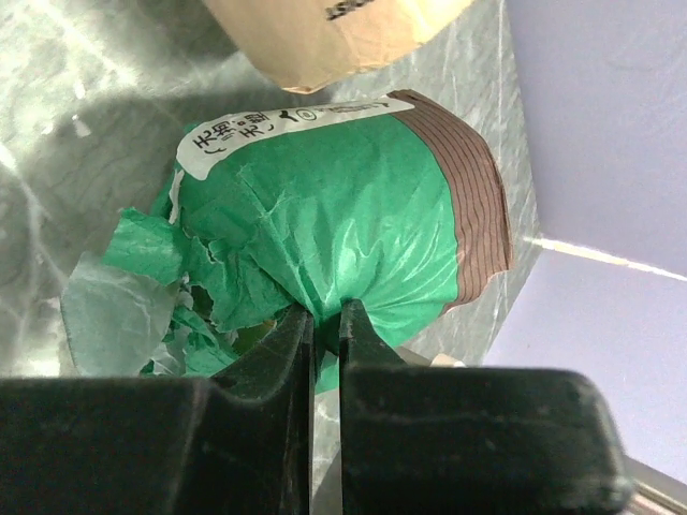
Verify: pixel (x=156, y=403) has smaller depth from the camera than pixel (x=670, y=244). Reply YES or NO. YES
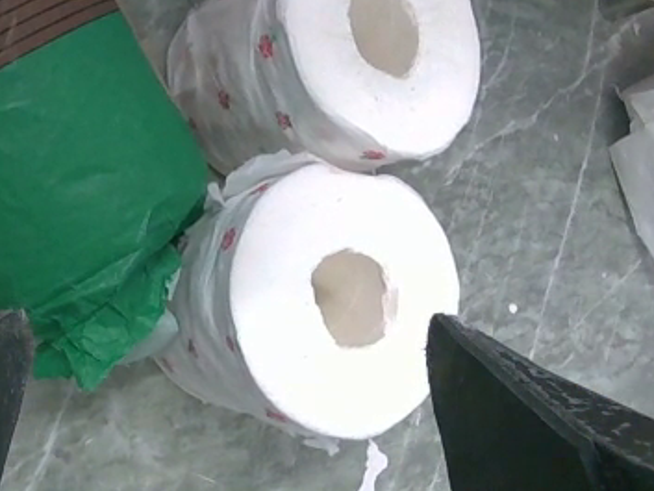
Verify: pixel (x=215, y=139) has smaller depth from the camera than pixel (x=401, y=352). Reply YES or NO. NO
